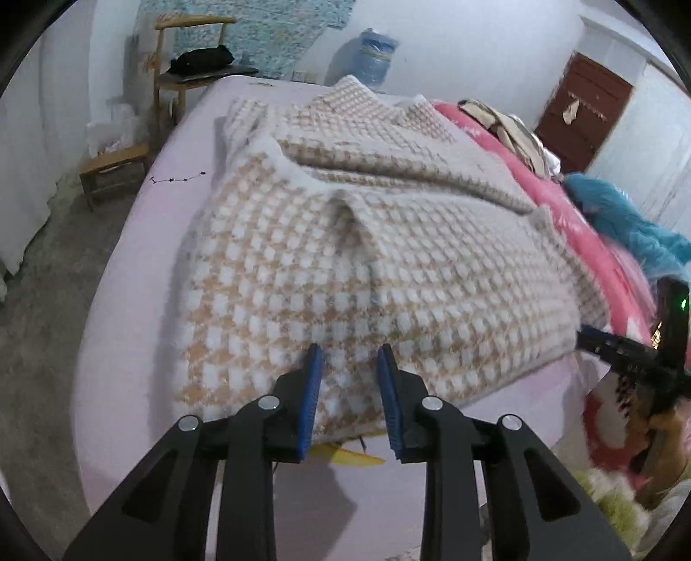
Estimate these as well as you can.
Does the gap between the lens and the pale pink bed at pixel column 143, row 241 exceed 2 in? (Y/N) Y
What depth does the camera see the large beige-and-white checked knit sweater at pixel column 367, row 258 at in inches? 6 in
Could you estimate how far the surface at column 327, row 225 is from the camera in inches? 7 in
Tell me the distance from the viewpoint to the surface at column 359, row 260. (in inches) 6 in
